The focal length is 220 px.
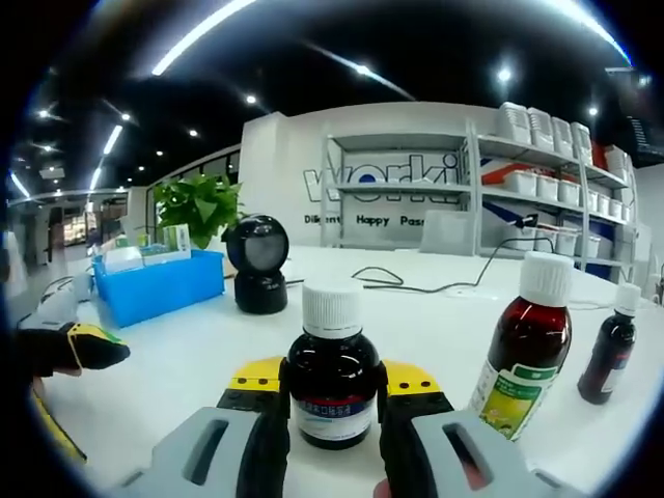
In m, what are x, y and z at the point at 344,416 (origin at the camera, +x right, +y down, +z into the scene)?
(0.002, 0.073, 0.080)

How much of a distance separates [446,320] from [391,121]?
110.21 inches

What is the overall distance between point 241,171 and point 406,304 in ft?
11.184

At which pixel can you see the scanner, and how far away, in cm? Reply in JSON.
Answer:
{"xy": [257, 265], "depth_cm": 28.4}

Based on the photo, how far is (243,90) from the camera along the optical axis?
2179 mm

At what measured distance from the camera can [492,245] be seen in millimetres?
2092

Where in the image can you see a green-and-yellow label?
[512, 398]

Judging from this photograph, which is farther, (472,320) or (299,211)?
(299,211)

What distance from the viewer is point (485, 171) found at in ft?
6.727

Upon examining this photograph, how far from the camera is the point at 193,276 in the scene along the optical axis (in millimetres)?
293

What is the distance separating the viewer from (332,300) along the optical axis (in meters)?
0.085

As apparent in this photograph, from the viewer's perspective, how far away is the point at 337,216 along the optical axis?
2740 millimetres

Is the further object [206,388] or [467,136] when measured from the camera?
[467,136]

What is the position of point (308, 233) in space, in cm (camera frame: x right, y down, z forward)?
(-43.9, -29.8, 295.1)

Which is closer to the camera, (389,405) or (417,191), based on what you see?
(389,405)

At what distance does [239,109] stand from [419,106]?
269.5cm

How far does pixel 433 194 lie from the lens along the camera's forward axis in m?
2.335

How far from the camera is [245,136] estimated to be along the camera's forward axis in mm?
2885

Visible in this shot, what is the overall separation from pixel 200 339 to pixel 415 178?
262.9 cm

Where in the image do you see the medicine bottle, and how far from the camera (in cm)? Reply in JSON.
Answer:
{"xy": [332, 379], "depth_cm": 8.0}
